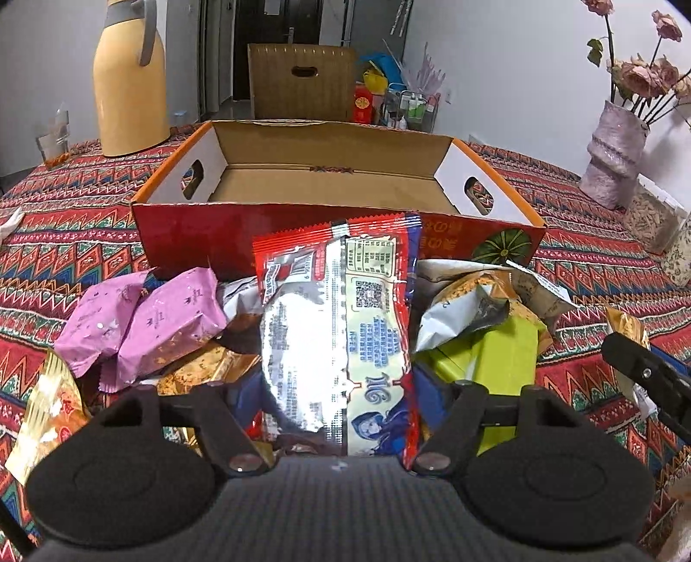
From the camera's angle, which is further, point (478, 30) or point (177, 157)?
point (478, 30)

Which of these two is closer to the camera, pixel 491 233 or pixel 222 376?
pixel 222 376

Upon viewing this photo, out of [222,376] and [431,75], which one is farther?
[431,75]

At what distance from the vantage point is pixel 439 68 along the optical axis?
1.66 m

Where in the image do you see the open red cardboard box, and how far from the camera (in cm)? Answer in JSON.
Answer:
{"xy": [194, 233], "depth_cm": 20.6}

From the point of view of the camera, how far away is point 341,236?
170 millimetres

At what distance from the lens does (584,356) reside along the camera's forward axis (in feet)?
0.72

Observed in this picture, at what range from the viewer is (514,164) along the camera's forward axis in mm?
584

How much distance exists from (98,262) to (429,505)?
1.045 ft

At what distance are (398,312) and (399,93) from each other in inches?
84.07

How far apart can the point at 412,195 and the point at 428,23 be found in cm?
234.6

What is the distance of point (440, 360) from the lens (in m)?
0.18

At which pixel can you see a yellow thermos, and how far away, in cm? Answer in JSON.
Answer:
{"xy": [129, 82], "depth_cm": 35.7}

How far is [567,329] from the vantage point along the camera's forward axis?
241 millimetres

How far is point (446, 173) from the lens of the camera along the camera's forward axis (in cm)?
39.8

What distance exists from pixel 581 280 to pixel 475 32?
5.398 ft

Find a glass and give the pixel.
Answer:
(54, 143)

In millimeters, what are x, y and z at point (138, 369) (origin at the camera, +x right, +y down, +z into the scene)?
(-115, 46, 154)

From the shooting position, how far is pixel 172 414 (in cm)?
8.2

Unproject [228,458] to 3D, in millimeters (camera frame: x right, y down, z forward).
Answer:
(-24, 37, 60)

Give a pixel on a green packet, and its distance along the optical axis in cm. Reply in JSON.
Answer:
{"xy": [488, 359], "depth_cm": 16.0}
